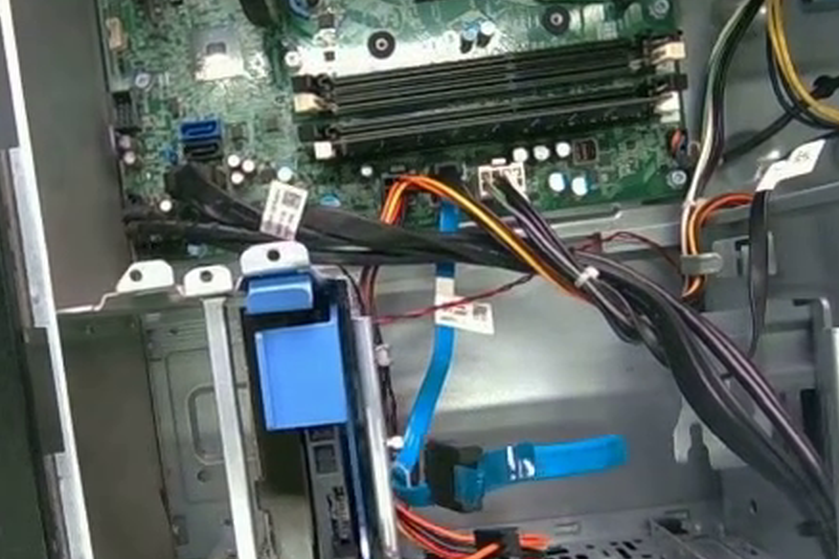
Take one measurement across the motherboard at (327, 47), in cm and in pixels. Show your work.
Physical size ≈ 24.0 cm
Edge pixels: (106, 47), (682, 47)
Size in the image = 682 − 106 = 576 px
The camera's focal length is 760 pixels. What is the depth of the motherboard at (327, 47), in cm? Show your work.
Depth = focal length × physical size / size in the image = 760 × 24.0 / 576 = 31.7 cm
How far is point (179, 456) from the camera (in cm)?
35.5
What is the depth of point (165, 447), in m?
0.354
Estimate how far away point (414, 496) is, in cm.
25.6
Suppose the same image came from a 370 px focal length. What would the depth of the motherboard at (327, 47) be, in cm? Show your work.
Depth = focal length × physical size / size in the image = 370 × 24.0 / 576 = 15.4 cm
